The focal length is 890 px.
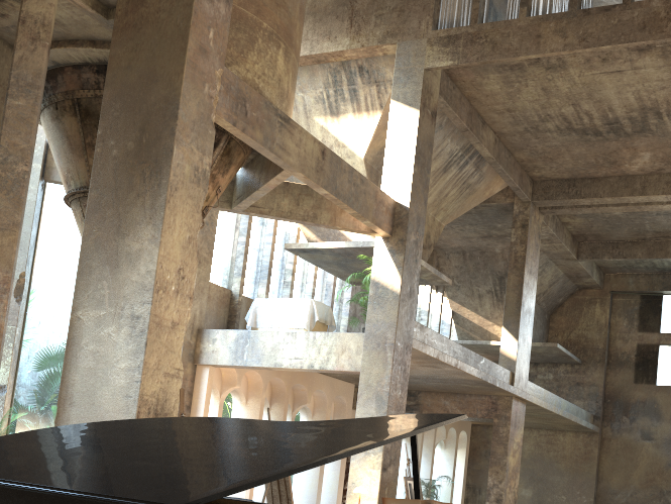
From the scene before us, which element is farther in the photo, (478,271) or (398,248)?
(478,271)

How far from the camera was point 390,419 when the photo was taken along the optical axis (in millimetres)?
2656

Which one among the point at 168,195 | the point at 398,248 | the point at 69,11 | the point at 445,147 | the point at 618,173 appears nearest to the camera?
the point at 168,195

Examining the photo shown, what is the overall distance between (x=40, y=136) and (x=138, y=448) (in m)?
13.7

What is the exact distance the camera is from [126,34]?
1016 cm

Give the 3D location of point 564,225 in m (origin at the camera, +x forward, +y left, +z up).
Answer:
(25.91, -6.66, 0.75)

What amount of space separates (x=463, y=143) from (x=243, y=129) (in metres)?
9.30

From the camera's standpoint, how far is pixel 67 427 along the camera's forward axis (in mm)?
2719

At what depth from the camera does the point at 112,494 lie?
70.2 inches

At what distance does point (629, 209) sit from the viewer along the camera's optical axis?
22313mm

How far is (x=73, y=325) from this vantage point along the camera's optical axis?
9.43m

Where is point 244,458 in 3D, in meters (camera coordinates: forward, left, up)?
(2.12, 0.22, -0.50)

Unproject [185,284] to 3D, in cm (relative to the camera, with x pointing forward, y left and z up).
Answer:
(945, 158, -35)

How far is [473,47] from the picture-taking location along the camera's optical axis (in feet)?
52.8

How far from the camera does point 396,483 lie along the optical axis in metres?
15.2

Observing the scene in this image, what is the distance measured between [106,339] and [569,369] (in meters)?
23.6

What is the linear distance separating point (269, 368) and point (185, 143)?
8022 mm

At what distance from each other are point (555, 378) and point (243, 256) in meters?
15.3

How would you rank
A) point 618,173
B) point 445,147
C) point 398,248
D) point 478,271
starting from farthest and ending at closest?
point 478,271
point 618,173
point 445,147
point 398,248

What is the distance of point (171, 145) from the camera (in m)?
9.42

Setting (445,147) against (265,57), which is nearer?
(265,57)

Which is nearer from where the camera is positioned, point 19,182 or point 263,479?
point 263,479

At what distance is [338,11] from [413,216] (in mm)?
4496
